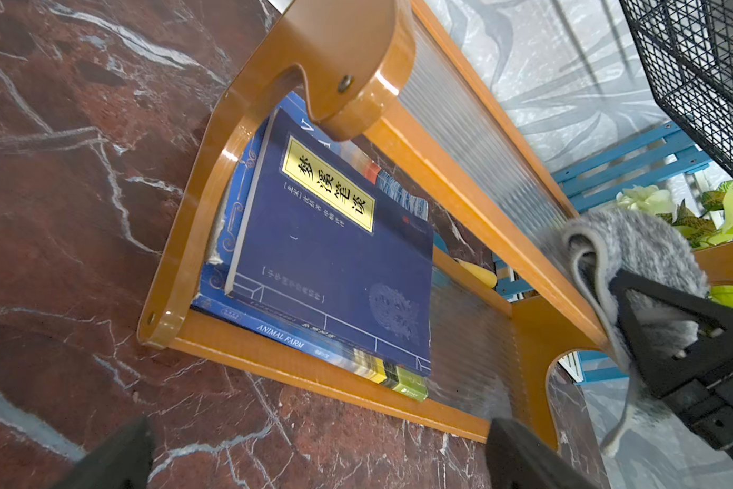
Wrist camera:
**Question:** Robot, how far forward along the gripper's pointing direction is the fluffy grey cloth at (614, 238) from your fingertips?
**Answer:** 17 centimetres

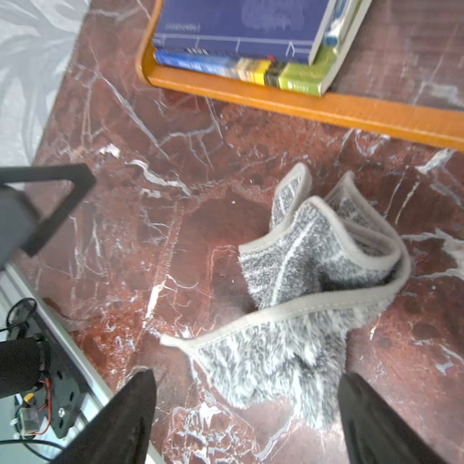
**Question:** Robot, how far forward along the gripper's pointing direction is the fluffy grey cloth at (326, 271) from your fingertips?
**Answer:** 5 centimetres

